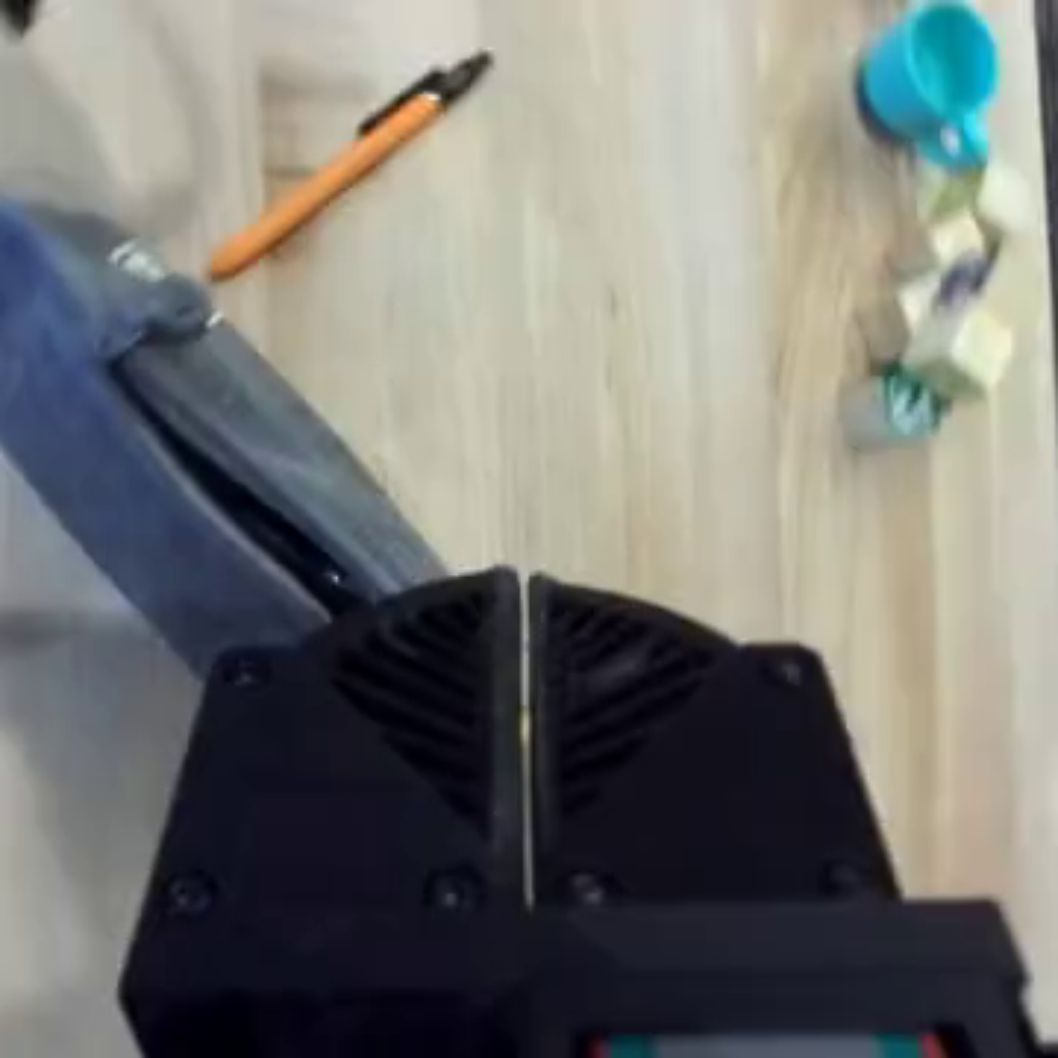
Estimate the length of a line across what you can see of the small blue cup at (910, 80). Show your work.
True span ≈ 6.0 cm
Endpoints: (862, 75), (990, 89)
Span in the image = √((990 − 862)² + (89 − 75)²) = 129 px
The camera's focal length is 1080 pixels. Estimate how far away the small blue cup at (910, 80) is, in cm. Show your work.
Depth = focal length × true span / span in the image = 1080 × 6.0 / 129 = 50.2 cm
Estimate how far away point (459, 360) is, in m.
0.431
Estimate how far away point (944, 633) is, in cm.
52.5
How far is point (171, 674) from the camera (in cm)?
38.3
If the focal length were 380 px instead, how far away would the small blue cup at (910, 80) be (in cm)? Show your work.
Depth = focal length × true span / span in the image = 380 × 6.0 / 129 = 17.7 cm
